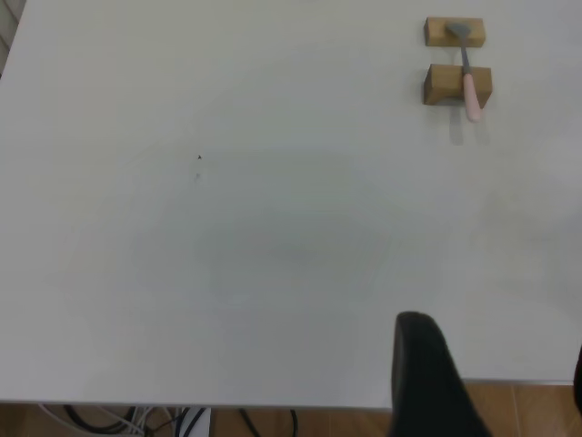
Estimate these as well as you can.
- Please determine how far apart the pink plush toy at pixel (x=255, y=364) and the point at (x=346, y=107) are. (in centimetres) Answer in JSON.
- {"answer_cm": null}
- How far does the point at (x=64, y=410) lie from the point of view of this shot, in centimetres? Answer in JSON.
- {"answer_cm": 135.1}
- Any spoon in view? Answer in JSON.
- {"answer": true}
